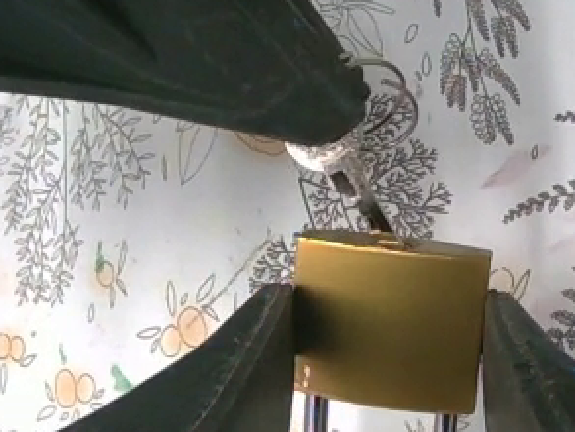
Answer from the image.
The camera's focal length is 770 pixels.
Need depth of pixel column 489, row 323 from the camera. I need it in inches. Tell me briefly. Roughly 5.1 inches.
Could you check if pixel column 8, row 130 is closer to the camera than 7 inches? no
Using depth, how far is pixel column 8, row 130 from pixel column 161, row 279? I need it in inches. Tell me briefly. Best guess: 3.8 inches.
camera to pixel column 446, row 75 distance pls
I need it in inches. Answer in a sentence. That's 7.9 inches.
